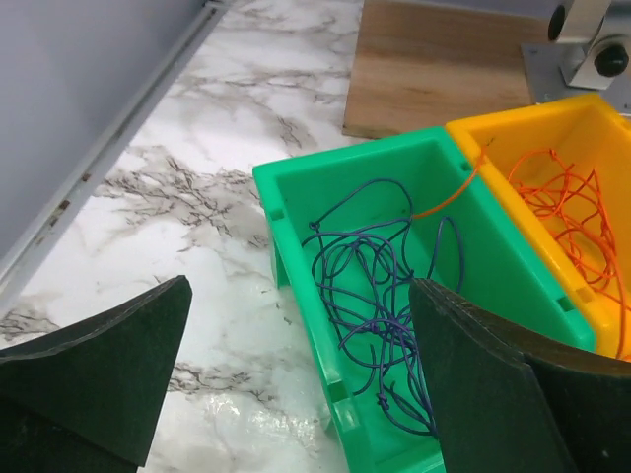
Quick one: depth of the point at [519, 164]? No need to be exact.
I'd estimate 29 cm.
What is the distance between the point at [486, 175] and the point at [519, 164], measured point to point? No need to be exact.
I'd say 10 cm.
Find which of the point at [378, 181] and the point at [504, 38] lies farther from the camera.
The point at [504, 38].
I want to know how far the point at [171, 448] is from the point at [434, 73]. No need to be exact.
Roughly 38 cm in a straight line.
